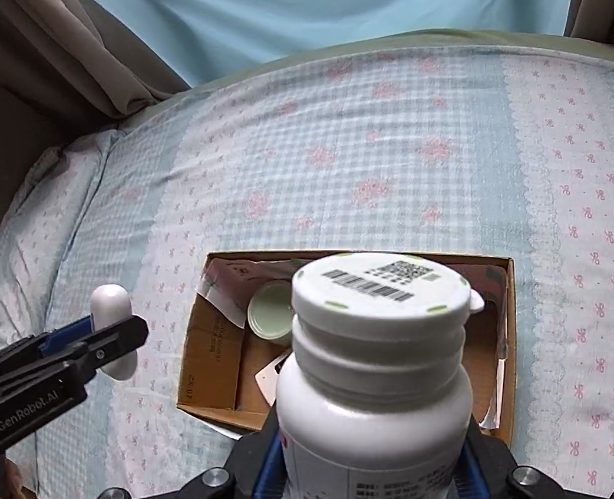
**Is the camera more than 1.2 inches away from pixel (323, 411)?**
yep

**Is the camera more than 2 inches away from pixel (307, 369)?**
yep

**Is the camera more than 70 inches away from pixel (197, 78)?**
nope

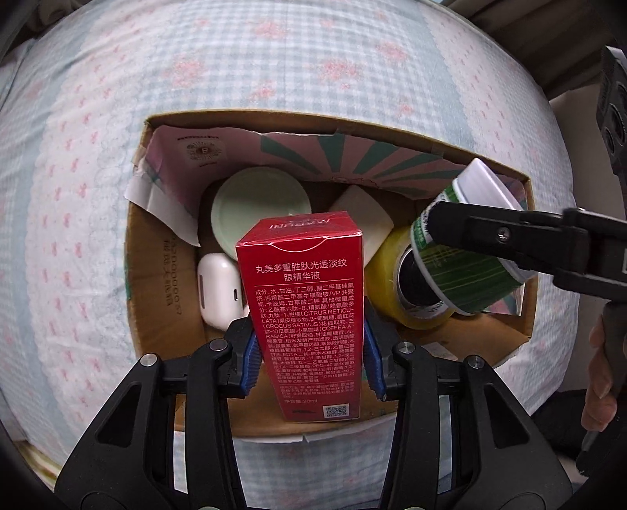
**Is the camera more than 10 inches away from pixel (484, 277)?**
nope

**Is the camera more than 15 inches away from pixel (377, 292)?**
nope

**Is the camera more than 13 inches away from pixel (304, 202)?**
nope

